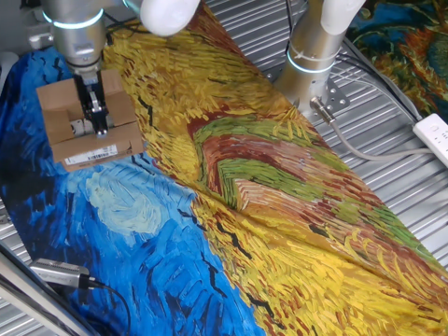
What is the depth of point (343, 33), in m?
1.005
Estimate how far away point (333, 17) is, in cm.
92.7
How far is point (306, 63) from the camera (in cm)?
107.6
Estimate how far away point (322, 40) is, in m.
1.002
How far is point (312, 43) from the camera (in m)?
1.018
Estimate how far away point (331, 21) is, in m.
0.940
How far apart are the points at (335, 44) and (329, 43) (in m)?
0.020
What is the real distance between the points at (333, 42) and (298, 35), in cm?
8.6
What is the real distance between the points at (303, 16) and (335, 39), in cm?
9.2
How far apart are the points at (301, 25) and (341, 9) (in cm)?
12.4
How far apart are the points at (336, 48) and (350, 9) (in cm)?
12.2
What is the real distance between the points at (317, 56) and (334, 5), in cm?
16.7
